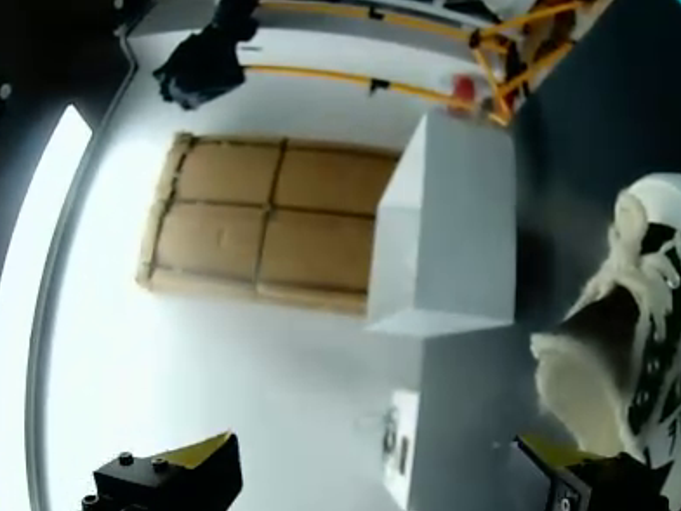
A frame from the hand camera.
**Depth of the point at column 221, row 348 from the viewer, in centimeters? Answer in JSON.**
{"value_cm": 157.5}

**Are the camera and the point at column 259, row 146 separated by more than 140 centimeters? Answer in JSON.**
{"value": true}

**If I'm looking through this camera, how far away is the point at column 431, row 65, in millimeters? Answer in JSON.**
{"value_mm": 1982}

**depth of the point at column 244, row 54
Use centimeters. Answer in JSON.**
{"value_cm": 204.5}

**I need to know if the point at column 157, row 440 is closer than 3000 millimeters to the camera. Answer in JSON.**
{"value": true}

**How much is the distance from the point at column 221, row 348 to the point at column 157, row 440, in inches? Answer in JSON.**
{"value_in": 22.3}

